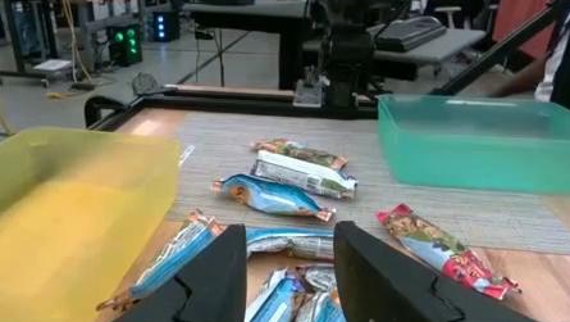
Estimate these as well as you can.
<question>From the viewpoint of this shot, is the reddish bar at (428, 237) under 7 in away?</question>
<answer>No.</answer>
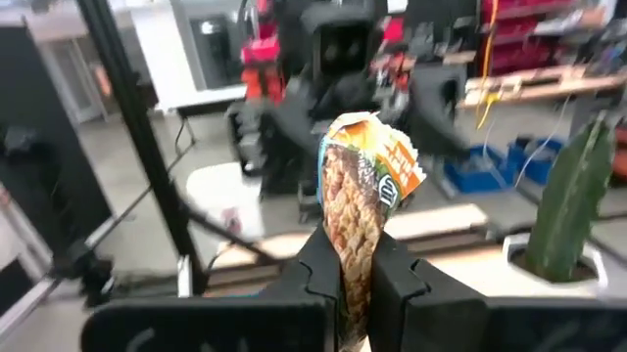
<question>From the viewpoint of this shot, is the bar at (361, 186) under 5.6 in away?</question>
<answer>Yes.</answer>
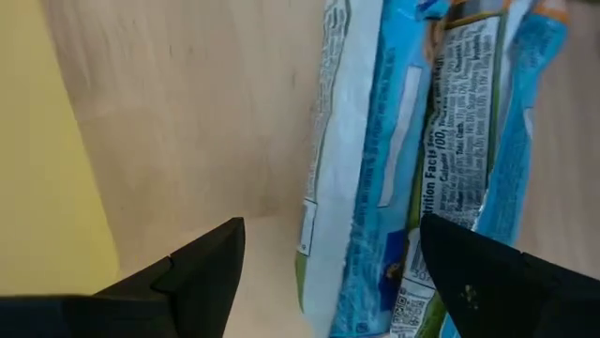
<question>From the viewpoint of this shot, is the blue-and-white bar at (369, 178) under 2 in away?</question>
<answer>No.</answer>
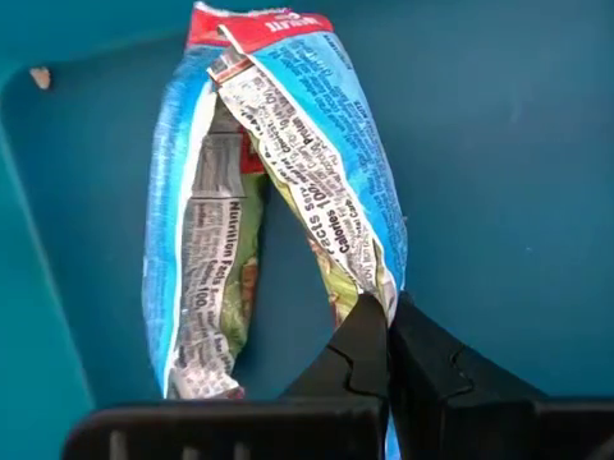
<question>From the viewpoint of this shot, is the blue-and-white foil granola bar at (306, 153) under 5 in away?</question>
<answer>Yes.</answer>
